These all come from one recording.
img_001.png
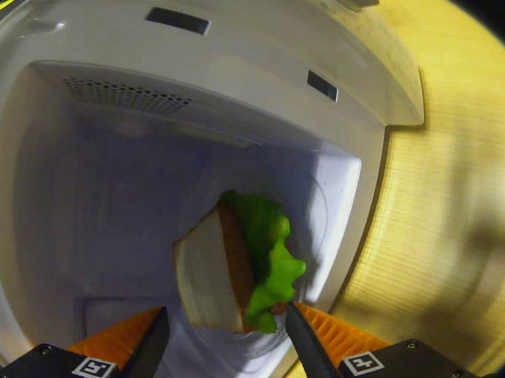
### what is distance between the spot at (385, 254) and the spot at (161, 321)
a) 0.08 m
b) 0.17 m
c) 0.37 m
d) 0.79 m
b)

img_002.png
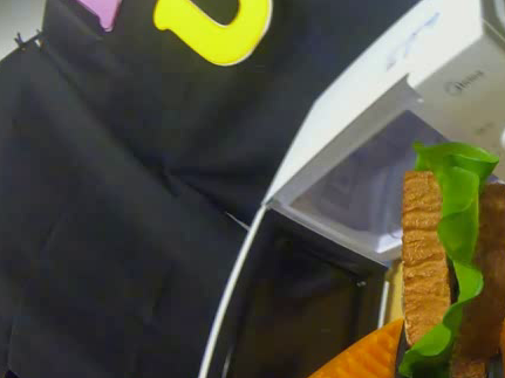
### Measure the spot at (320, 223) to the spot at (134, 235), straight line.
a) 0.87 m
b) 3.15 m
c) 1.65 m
a)

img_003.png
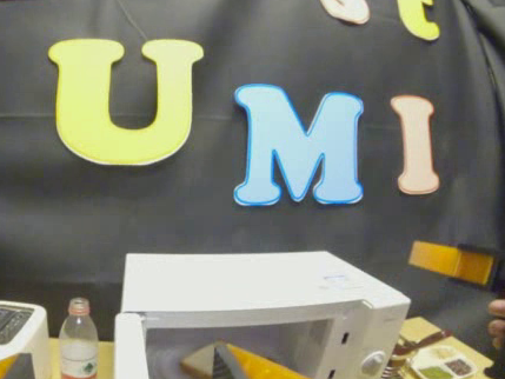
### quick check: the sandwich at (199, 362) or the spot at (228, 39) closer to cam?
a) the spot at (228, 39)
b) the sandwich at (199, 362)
b)

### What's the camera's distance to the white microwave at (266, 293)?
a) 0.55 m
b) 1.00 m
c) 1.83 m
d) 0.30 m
a)

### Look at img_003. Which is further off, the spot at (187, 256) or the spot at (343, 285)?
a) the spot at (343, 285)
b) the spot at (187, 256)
b)

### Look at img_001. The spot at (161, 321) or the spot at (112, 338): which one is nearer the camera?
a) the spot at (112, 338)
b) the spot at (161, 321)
a)

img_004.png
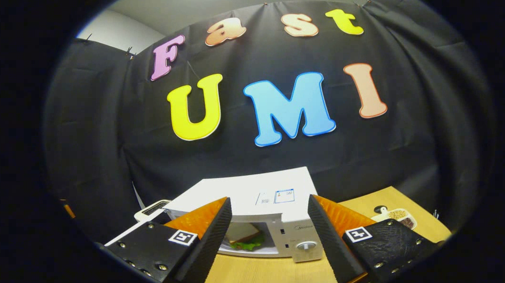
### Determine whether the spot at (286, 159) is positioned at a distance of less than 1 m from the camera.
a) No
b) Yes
b)

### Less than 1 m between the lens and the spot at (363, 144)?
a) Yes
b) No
a)

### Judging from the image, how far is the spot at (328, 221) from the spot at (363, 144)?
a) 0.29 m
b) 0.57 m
b)

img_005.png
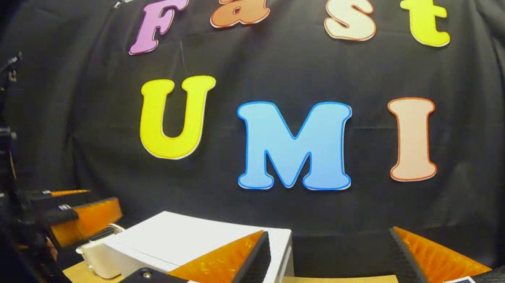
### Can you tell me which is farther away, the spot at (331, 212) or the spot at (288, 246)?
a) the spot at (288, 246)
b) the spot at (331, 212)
b)

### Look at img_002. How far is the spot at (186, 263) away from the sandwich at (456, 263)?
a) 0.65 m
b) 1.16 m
b)

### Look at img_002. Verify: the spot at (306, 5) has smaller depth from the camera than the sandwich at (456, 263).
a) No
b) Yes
a)

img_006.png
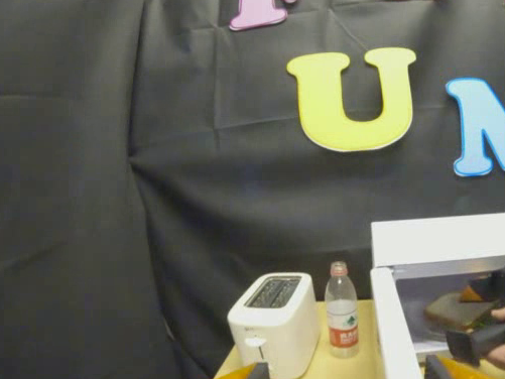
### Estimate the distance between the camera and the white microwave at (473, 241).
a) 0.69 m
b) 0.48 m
b)

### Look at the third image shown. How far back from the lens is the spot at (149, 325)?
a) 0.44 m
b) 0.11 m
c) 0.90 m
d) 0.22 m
a)

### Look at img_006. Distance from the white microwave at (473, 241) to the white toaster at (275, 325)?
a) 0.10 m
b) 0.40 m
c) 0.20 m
b)

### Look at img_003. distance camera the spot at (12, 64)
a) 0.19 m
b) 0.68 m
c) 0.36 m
b)

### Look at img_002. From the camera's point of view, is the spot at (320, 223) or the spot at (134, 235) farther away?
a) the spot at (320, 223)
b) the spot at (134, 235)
b)

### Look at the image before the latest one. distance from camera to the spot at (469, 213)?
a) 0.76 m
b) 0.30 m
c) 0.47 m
c)

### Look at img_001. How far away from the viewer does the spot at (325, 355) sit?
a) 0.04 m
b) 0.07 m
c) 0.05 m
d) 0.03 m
b)

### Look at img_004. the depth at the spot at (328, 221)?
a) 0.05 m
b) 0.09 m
b)

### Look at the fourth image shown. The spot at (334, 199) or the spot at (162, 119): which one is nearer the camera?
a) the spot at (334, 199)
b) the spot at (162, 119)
a)

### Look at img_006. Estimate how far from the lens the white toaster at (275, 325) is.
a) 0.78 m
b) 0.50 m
b)

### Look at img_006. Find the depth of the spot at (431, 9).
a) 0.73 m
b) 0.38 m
a)

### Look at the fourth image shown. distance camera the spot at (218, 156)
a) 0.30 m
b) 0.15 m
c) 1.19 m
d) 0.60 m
d)

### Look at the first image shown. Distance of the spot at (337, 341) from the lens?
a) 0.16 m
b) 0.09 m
b)

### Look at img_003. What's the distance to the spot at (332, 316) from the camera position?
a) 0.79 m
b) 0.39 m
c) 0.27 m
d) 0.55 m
d)

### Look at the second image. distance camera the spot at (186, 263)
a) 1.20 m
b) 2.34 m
a)

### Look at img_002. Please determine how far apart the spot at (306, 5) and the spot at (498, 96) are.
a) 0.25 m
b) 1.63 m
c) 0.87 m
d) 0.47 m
d)

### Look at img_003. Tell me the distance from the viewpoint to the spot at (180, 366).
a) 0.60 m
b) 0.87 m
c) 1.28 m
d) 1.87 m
a)

